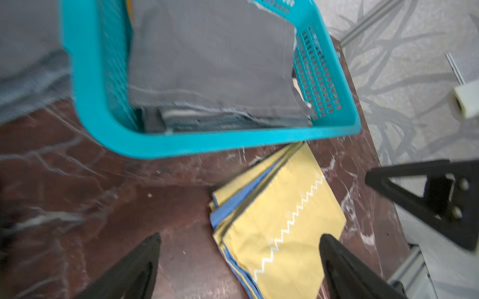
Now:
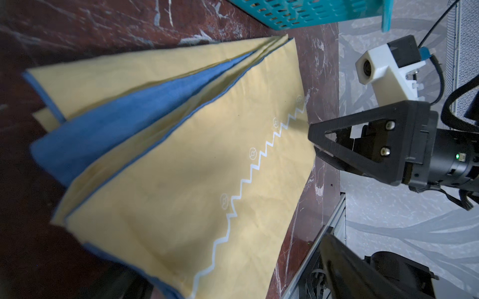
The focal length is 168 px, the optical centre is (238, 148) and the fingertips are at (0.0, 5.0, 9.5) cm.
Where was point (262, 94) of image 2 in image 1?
[290, 178]
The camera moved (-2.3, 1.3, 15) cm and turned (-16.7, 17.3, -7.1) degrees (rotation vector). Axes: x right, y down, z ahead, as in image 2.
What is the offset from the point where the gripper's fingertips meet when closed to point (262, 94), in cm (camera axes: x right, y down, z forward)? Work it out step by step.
Match in image 1: (290, 178)
Lens distortion: small, but non-square pixels can throw off triangulation
Depth by eye ≈ 16.7 cm
Right of the camera ≈ 2.4 cm
Down from the camera ≈ -5.1 cm
Offset = (right, down, depth) − fingertips = (2.4, -5.1, 16.7) − (0.0, 5.0, 9.5) = (2.4, -10.1, 7.2) cm
Is that point where the fingertips would close? no
